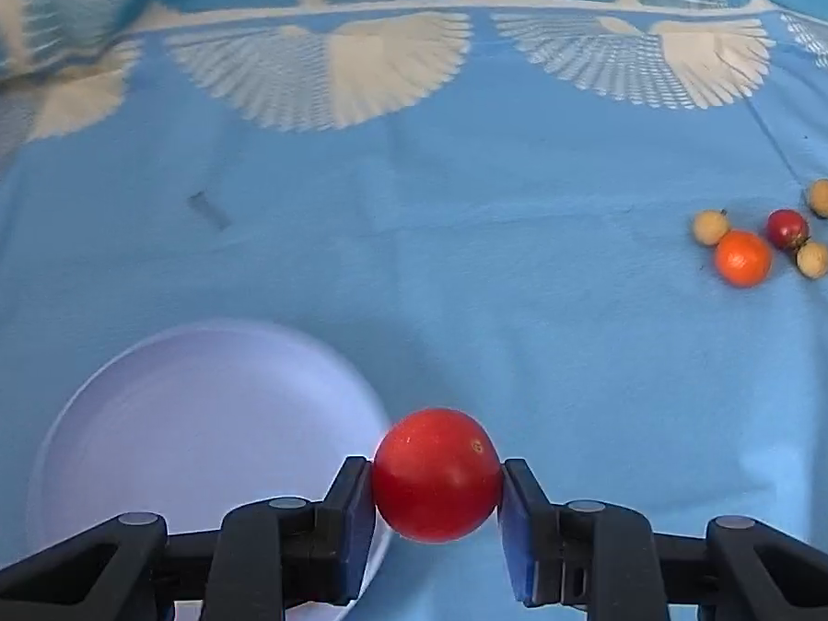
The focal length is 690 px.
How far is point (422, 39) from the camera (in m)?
0.56
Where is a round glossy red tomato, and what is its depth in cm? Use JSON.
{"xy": [436, 475], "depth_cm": 13.1}
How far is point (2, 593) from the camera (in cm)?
6.7
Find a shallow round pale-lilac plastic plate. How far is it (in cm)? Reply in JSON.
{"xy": [202, 413], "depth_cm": 35.9}
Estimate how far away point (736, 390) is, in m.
0.38
